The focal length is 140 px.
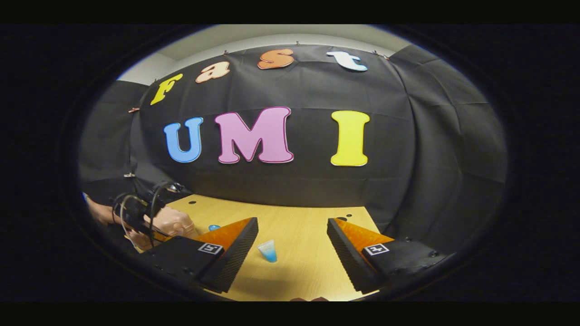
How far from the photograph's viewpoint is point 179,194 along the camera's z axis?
26.57 inches

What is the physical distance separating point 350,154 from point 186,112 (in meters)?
0.944

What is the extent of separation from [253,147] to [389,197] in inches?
30.23

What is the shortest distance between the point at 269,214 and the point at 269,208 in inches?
2.94

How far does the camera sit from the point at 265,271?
268mm

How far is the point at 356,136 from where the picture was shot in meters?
0.516

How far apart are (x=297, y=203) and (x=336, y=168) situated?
0.276m

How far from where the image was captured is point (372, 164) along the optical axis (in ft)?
1.799

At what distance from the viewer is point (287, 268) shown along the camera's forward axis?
0.284 meters

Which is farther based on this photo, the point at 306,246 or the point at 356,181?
the point at 356,181

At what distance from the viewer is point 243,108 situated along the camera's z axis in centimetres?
52.4

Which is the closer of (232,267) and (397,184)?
(232,267)

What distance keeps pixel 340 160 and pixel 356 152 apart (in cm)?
8.6

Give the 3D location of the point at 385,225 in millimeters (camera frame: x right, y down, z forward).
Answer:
(622, 384, 654)

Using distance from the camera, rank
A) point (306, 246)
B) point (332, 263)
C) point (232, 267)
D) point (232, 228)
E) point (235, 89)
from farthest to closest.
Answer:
point (235, 89) → point (306, 246) → point (332, 263) → point (232, 228) → point (232, 267)

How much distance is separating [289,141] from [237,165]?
0.281 metres

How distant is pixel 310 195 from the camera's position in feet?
2.131

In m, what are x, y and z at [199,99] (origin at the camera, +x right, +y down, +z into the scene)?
(-0.519, -0.479, 0.510)

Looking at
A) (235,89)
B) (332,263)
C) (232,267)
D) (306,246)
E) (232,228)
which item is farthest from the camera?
(235,89)

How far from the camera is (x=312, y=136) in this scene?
21.35 inches

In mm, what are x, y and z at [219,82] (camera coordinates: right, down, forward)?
(-380, -560, 472)

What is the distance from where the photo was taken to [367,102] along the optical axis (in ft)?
1.472

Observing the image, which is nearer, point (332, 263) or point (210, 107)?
point (332, 263)
